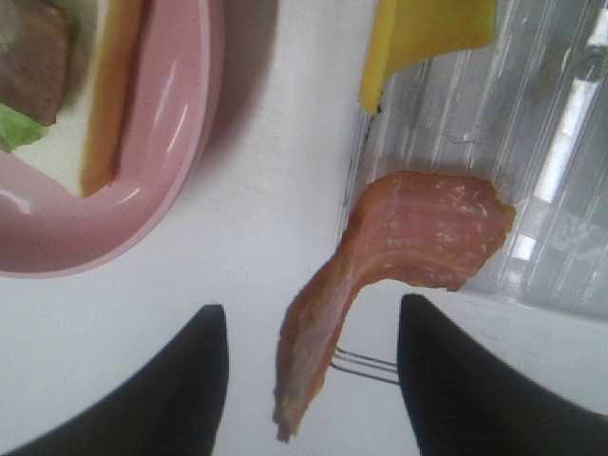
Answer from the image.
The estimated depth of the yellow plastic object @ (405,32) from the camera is 11.6 cm.
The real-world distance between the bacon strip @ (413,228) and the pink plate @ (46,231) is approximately 15.8 cm.
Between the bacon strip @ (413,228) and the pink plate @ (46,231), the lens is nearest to the bacon strip.
